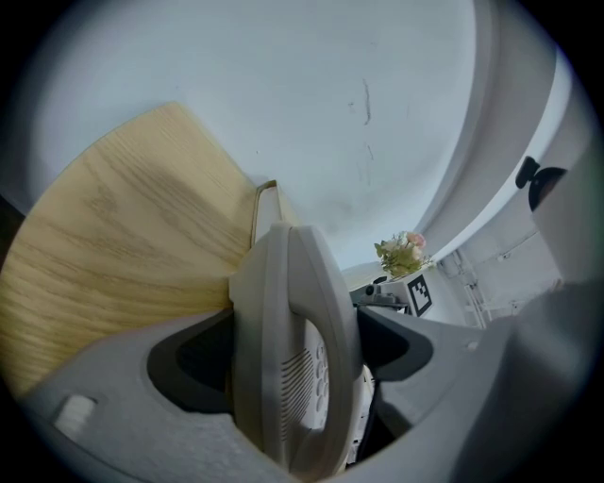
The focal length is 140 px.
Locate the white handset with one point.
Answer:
(283,284)

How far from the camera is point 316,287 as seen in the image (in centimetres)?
6.7

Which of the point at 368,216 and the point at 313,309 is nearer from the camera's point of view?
the point at 313,309

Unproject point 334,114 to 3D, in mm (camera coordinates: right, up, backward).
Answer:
(56, 211, -191)

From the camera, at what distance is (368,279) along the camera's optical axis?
0.411m

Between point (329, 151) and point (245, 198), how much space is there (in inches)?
7.23

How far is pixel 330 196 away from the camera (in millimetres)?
357

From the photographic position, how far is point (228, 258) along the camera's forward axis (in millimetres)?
133

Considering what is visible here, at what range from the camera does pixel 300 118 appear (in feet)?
0.616

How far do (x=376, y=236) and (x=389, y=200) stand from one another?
0.254 metres

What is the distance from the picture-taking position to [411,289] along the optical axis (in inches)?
6.40

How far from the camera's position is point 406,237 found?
0.365m

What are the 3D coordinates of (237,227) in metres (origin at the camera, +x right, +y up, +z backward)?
(-0.078, 0.015, -0.165)

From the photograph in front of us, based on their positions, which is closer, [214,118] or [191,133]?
[191,133]

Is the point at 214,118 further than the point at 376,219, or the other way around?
the point at 376,219

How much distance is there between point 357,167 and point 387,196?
191 millimetres

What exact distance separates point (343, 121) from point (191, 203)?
0.264 meters

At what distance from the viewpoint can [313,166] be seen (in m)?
0.272
